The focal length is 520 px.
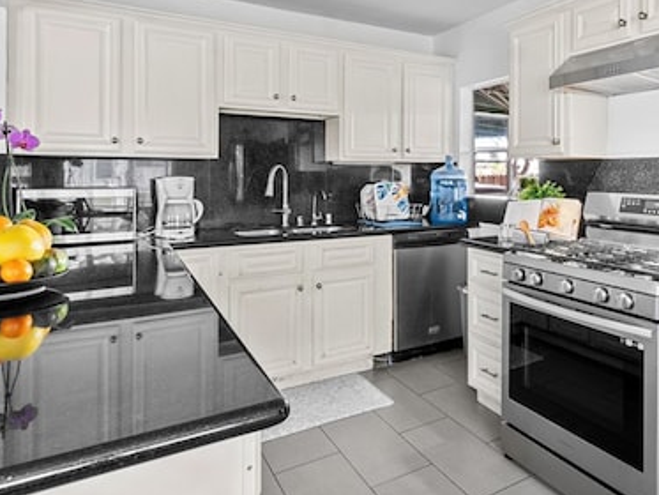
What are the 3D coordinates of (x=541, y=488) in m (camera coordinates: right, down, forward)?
(0.90, 1.02, 2.16)

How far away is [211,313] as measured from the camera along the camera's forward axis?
1242 mm

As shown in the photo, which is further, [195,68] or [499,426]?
[195,68]

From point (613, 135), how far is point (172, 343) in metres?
2.74

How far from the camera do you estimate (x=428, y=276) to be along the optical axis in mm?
3700

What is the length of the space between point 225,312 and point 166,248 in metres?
0.64

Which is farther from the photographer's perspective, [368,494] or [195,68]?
[195,68]

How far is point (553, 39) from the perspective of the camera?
277 centimetres

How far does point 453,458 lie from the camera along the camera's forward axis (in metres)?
2.40

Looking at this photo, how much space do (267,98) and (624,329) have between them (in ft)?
8.16

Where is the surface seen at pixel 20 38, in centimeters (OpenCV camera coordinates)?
(-161, -109, 275)

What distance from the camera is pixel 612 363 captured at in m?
1.90

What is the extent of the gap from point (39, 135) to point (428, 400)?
2.63 meters

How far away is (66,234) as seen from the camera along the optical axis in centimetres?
296

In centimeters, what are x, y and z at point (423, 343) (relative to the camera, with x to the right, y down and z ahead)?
(68, 70, 372)

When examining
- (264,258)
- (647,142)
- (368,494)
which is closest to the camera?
(368,494)

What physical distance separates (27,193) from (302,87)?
180 centimetres

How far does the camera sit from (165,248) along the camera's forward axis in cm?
260

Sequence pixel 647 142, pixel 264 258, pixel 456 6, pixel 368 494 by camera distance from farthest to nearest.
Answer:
pixel 456 6
pixel 264 258
pixel 647 142
pixel 368 494

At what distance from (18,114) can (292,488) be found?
2.35m

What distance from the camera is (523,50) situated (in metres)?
2.97

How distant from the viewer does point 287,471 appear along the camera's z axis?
232cm
